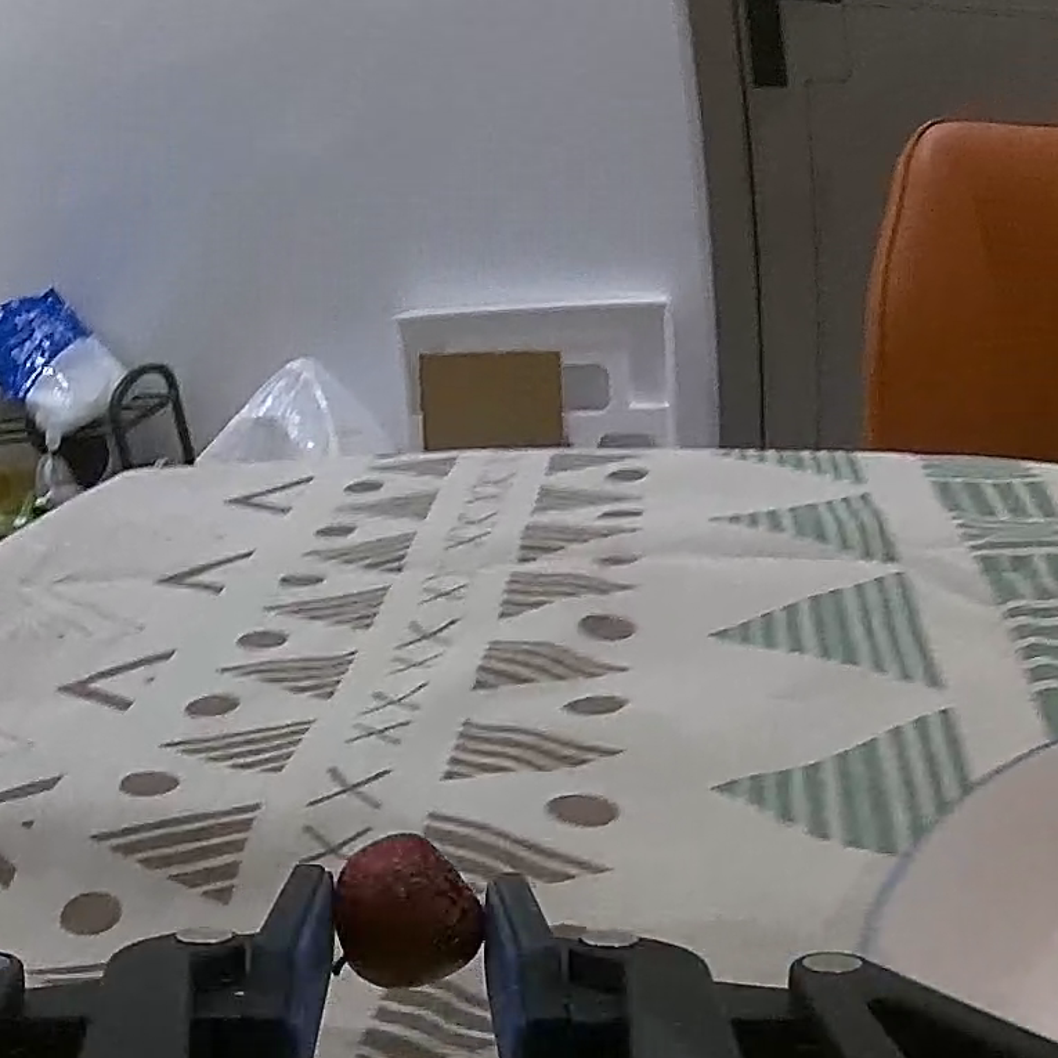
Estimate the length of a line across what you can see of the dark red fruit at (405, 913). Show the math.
True size ~ 1.9 cm
Edges: (374, 841), (434, 980)
Size in the image = sqrt((434 - 374)**2 + (980 - 841)**2) = 151 px
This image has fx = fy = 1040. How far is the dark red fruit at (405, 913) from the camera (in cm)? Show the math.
Distance = focal length * true size / size in the image = 1040 * 1.9 / 151 = 13.1 cm
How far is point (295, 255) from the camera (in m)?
1.692
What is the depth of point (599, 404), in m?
1.641
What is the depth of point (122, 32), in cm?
154.1
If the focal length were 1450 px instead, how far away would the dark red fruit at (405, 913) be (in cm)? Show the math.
Distance = focal length * true size / size in the image = 1450 * 1.9 / 151 = 18.2 cm
